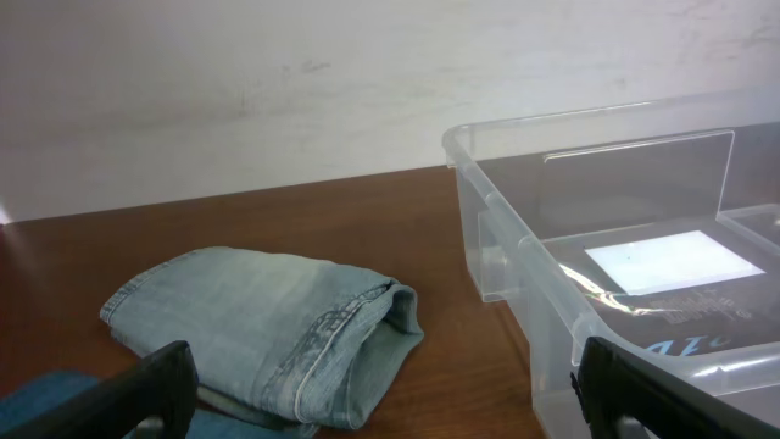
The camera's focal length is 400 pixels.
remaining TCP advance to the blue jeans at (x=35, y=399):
9.3 cm
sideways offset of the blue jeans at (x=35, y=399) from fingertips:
21.4 cm to the left
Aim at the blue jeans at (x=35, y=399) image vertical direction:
down
